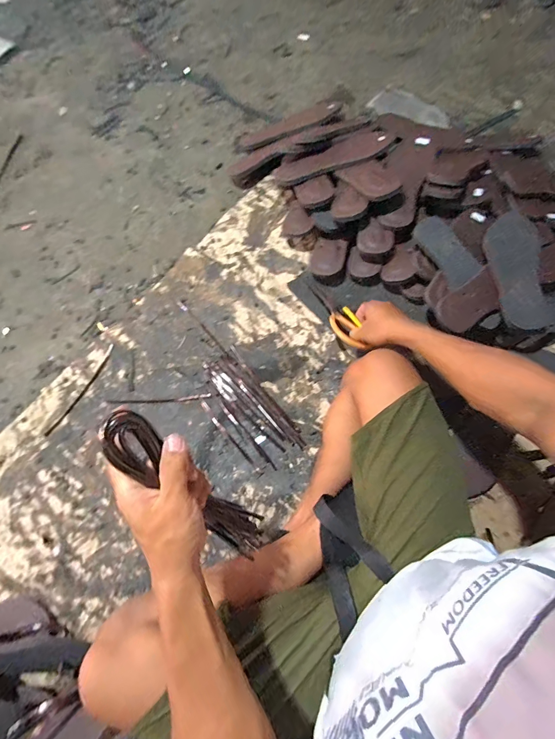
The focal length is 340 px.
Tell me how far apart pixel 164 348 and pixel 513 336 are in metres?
0.691

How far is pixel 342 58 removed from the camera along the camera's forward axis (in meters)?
1.006

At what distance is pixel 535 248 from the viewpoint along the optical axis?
663mm

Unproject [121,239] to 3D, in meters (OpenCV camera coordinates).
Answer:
(-0.379, -0.317, 0.830)

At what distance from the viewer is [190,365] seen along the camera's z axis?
2.358 ft

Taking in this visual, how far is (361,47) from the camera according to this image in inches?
38.31

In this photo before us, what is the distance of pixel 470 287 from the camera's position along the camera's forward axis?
2.004 feet

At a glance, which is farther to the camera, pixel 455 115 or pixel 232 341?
pixel 455 115

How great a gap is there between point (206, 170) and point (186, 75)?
0.339 meters

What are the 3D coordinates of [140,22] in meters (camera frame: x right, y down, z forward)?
(-0.426, -1.080, 1.062)

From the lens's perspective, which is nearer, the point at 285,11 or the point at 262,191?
the point at 262,191

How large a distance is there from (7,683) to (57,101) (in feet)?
4.404

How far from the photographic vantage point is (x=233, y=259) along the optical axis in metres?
0.786

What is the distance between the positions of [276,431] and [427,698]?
0.489 m

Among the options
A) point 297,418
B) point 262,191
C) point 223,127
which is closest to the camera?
point 297,418

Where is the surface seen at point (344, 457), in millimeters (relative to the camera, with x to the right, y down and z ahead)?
(110, 145, 559)

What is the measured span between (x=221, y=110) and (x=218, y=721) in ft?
3.969

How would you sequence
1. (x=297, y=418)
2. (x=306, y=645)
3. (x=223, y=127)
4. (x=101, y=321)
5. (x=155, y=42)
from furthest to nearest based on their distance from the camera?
(x=155, y=42) → (x=223, y=127) → (x=101, y=321) → (x=297, y=418) → (x=306, y=645)

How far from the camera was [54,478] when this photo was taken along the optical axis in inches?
26.11

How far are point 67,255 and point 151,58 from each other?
27.03 inches

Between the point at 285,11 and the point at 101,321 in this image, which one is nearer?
the point at 101,321

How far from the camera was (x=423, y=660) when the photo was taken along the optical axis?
226 mm

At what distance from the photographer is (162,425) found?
2.237 ft
